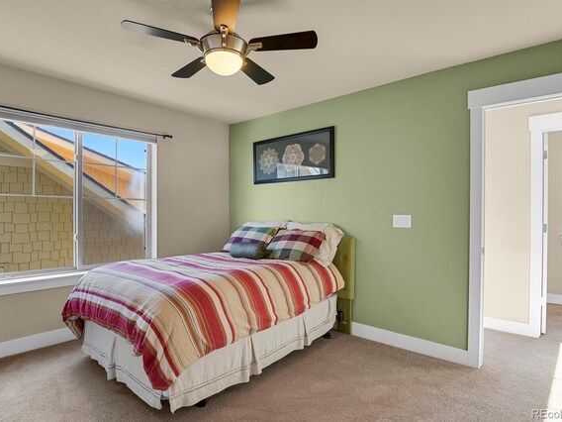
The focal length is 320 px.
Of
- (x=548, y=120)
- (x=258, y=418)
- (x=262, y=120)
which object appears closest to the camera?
(x=258, y=418)

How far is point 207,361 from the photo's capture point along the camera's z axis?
2.00 m

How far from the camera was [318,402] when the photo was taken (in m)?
2.07

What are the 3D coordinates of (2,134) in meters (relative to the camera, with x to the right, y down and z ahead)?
(-2.49, -0.69, 2.86)

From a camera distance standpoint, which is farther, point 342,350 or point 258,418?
point 342,350

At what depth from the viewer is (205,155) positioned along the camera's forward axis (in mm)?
4244

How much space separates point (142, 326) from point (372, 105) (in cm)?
276

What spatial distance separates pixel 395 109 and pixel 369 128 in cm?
29

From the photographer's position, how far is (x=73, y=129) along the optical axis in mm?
3099

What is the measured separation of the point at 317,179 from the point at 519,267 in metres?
2.28

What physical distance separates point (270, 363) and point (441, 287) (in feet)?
5.15

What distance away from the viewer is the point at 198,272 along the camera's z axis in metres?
2.36

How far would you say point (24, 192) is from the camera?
2917 millimetres

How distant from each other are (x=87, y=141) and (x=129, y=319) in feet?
7.29

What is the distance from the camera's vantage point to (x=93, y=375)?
93.5 inches

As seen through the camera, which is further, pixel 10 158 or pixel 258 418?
pixel 10 158

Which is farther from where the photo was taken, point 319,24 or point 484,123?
point 484,123

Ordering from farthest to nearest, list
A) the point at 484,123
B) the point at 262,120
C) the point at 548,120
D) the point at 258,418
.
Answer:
the point at 262,120 > the point at 548,120 > the point at 484,123 > the point at 258,418

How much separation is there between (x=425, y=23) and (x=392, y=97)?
988 millimetres

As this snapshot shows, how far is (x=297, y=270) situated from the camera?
2765 millimetres

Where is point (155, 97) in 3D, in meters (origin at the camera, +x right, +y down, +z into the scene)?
(-1.34, -1.22, 3.44)

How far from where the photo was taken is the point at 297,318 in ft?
8.92

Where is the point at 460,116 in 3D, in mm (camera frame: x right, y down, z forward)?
(1488, -783, 2670)
